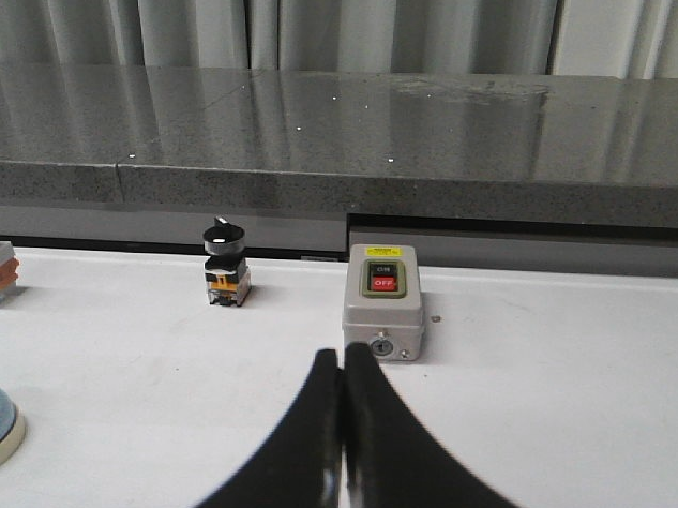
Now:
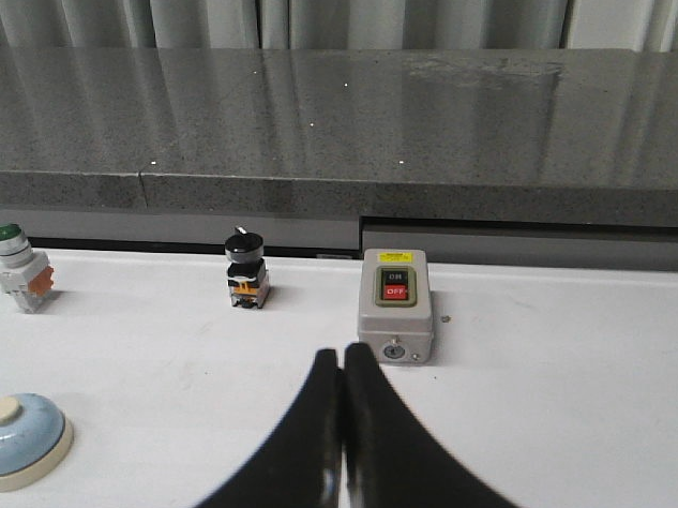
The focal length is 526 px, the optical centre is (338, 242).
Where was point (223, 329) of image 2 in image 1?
[198, 326]
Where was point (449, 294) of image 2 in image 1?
[439, 295]
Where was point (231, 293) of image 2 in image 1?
[209, 288]
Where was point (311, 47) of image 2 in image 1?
[300, 69]
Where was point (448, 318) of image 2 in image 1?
[438, 318]
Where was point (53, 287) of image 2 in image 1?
[17, 282]
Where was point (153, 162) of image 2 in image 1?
[132, 155]
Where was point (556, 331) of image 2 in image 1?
[553, 331]
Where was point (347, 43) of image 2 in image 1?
[336, 66]
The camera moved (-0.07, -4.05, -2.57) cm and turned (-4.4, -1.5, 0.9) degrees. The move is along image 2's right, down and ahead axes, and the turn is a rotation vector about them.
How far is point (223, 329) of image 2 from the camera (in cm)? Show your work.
Same point in image 1: (198, 326)
Lens distortion: small
Corrected for the turn = (198, 326) rotated by (4.4, 1.5, -0.9) degrees = (215, 287)
Parallax in y = 287 − 329 = -42 px
Pixels from centre = 287 − 242 = 45 px
Depth = (focal length × move down − pixels from centre × move ahead) / parallax = (526 × (-4.05) − 45 × (-2.57)) / (-42) = (-2130.3 − (-115.65)) / (-42) = -2014.65 / (-42) = 48.0 cm
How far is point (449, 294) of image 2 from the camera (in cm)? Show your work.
Same point in image 1: (439, 295)
Lens distortion: small
Corrected for the turn = (439, 295) rotated by (4.4, 1.5, -0.9) degrees = (453, 253)
Parallax in y = 253 − 294 = -41 px
Pixels from centre = 253 − 242 = 11 px
Depth = (focal length × move down − pixels from centre × move ahead) / parallax = (526 × (-4.05) − 11 × (-2.57)) / (-41) = (-2130.3 − (-28.27)) / (-41) = -2102.03 / (-41) = 51.3 cm
